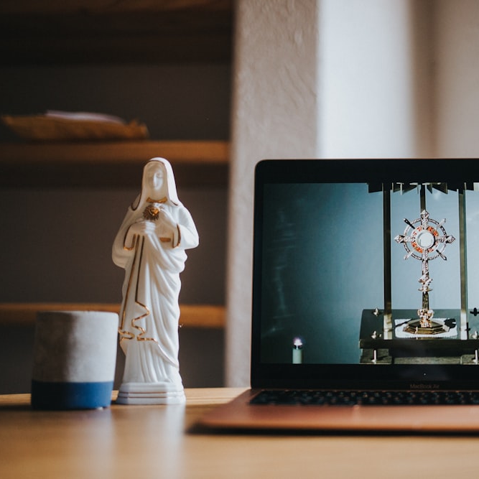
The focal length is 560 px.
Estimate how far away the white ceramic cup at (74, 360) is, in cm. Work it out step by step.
Edges: (74, 310), (74, 409)
Real size ≈ 11.4 cm
Size in the image = 409 - 310 = 99 px
Distance = focal length * real size / size in the image = 560 * 11.4 / 99 = 64.5 cm
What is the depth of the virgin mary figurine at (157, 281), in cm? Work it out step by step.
Edges: (155, 157), (155, 404)
Real size ≈ 32.6 cm
Size in the image = 404 - 157 = 247 px
Distance = focal length * real size / size in the image = 560 * 32.6 / 247 = 73.9 cm
